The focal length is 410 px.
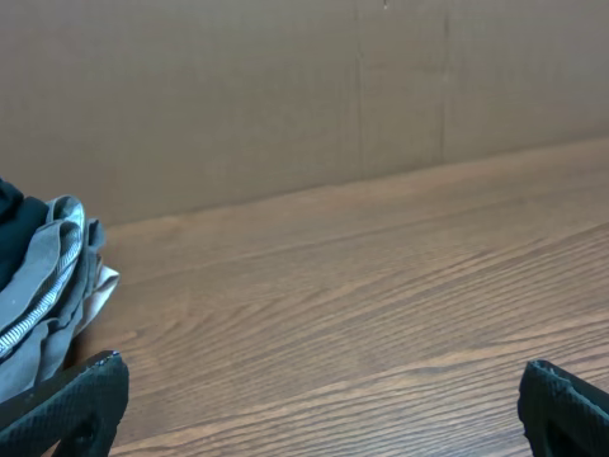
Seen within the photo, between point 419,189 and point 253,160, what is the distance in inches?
9.75

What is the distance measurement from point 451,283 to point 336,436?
195 millimetres

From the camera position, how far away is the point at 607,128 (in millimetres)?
740

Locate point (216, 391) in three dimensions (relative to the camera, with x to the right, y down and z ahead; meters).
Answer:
(-0.067, 0.124, 0.316)

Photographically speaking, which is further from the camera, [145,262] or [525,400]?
[145,262]

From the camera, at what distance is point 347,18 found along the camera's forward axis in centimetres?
55.1

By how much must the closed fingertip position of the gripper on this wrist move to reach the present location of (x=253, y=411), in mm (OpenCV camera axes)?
(-40, 97, 200)

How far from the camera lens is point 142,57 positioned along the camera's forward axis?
518 mm

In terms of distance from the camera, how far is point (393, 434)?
26.6 cm

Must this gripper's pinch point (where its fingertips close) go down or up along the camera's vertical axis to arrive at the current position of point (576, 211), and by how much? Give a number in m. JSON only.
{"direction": "up", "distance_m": 0.055}

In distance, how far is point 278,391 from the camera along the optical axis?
0.309 meters

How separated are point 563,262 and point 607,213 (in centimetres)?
13.6

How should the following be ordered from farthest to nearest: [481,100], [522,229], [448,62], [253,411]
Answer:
[481,100] → [448,62] → [522,229] → [253,411]

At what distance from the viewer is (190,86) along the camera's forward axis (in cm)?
54.5

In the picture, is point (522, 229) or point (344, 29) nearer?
point (522, 229)

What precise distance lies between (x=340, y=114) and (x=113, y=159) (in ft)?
1.053

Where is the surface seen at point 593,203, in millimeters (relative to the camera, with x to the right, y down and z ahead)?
(369, -32, 504)

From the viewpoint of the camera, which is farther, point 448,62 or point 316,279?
point 448,62

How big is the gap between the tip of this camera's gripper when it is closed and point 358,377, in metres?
0.233

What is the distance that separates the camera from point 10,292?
0.328 meters

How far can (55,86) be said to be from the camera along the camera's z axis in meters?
0.511

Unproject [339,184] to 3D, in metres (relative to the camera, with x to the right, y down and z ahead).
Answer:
(0.055, -0.069, 0.646)

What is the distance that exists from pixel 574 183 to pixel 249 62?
1.575 feet

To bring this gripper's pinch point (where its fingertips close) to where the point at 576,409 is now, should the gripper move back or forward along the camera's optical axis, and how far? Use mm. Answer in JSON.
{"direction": "back", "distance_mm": 23}

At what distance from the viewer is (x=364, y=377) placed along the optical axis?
0.311 m

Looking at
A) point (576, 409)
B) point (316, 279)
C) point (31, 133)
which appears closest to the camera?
point (576, 409)

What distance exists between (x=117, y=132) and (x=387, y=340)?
1.429 ft
